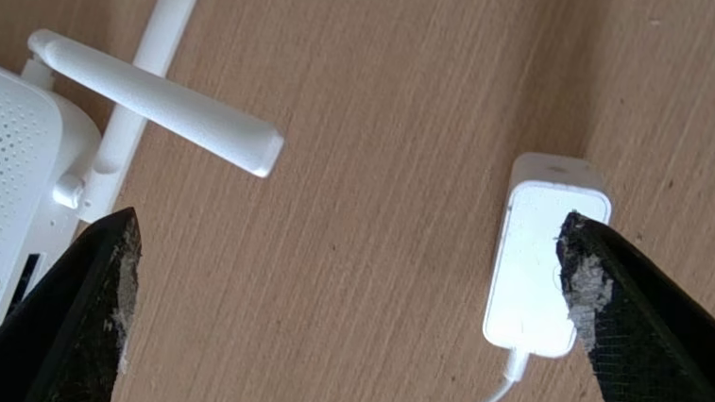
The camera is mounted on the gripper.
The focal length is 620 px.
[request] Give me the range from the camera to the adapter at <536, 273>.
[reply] ~19.0 centimetres
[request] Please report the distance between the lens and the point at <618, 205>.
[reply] ~25.1 centimetres
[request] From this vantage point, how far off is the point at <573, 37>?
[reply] ~26.2 centimetres
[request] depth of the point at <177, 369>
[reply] ~27.6 centimetres
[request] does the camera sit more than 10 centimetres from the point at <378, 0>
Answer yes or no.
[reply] Yes
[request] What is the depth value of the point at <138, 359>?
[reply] ~28.1 centimetres
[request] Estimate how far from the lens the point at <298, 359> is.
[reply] ~26.3 centimetres
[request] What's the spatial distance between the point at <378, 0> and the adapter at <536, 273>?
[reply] ~14.9 centimetres
